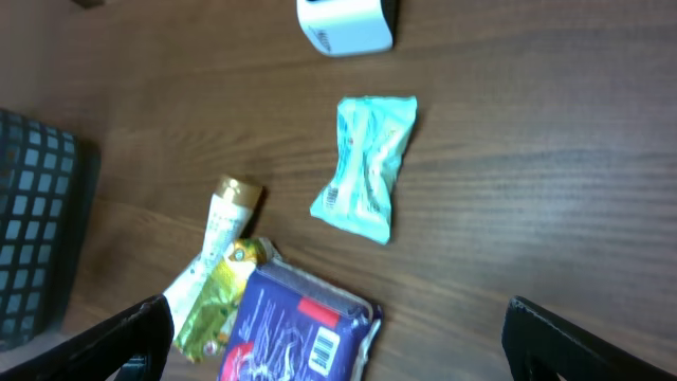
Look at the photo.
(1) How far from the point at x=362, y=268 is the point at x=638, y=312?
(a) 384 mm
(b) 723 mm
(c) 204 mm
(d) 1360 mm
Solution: c
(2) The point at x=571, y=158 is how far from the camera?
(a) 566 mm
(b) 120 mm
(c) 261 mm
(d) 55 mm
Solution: c
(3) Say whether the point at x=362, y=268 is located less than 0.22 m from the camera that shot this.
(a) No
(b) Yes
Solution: a
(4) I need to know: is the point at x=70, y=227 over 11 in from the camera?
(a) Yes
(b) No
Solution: a
